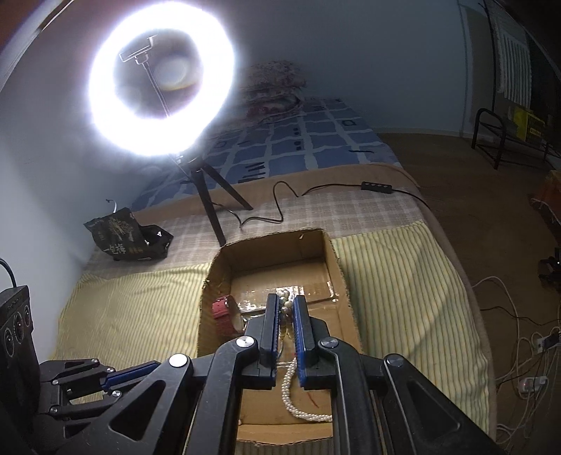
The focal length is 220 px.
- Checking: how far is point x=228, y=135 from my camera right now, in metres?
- About 0.978 metres.
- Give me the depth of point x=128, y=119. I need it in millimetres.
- About 261 millimetres.
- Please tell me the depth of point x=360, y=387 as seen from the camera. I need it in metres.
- About 0.053 metres.
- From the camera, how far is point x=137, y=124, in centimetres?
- About 27.2 centimetres.
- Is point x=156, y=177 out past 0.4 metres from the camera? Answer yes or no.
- Yes.
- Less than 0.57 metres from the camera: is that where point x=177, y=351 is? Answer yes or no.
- Yes.
